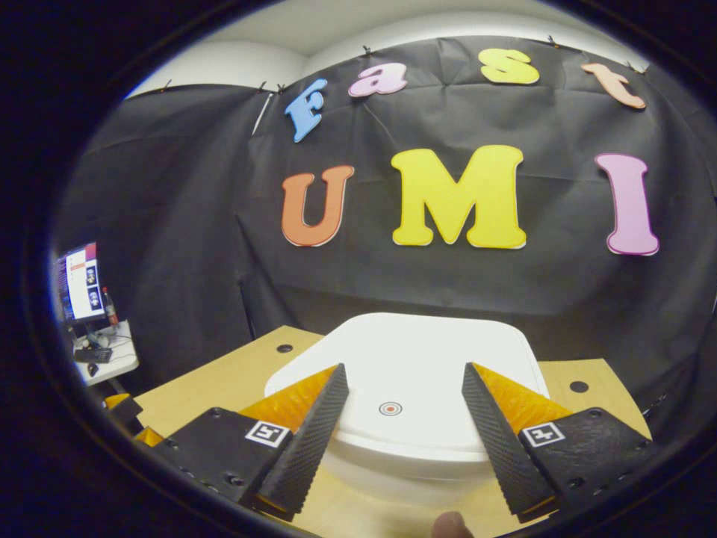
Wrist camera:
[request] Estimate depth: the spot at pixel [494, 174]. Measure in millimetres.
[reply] 467 millimetres
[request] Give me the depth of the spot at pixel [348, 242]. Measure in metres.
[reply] 0.721 metres
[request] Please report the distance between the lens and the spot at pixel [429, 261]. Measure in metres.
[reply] 0.593 metres
